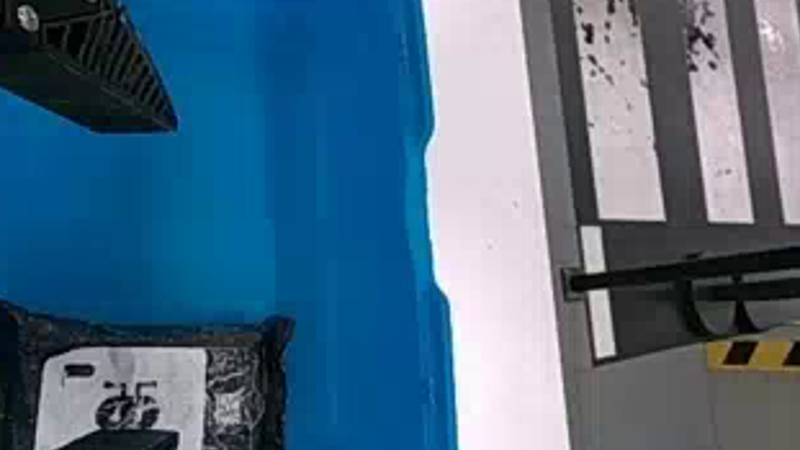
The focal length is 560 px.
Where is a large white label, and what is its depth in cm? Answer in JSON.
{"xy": [117, 389], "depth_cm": 22.9}
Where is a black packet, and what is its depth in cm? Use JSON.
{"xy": [78, 376], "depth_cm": 22.2}
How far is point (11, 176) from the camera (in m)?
0.242
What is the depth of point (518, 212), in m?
0.436
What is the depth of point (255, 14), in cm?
32.0
